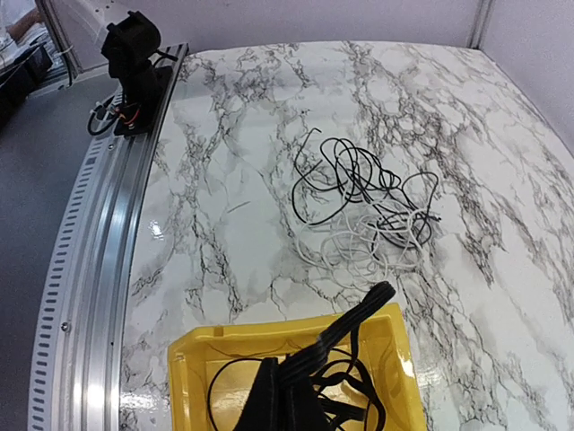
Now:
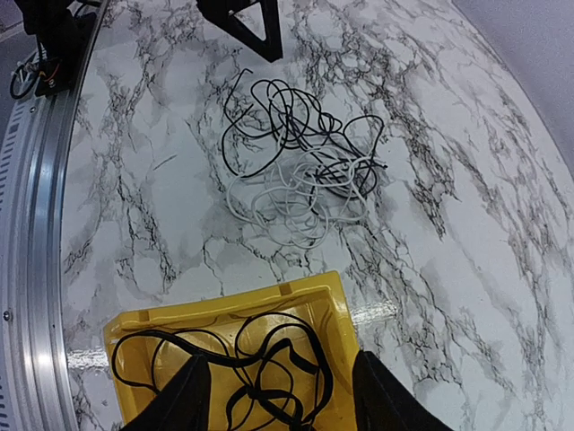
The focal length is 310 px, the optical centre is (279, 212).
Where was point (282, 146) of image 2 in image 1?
[347, 200]
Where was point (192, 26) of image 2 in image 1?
[263, 87]
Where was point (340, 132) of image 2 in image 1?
[399, 188]
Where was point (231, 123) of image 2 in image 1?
[301, 176]
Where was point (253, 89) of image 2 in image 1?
[322, 146]
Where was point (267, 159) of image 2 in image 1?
[333, 210]
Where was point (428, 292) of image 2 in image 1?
[477, 336]
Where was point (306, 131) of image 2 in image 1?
[368, 187]
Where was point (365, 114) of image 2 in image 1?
[421, 172]
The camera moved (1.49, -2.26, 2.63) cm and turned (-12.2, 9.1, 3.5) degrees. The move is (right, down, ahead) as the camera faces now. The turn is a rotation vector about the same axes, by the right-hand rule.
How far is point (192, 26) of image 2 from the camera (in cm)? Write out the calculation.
In image 1: (263, 87)
Lens distortion: too large to triangulate
Estimated depth ≈ 39.0 cm
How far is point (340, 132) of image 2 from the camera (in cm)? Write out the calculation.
In image 1: (399, 188)
Lens distortion: too large to triangulate
Estimated depth ≈ 32.6 cm
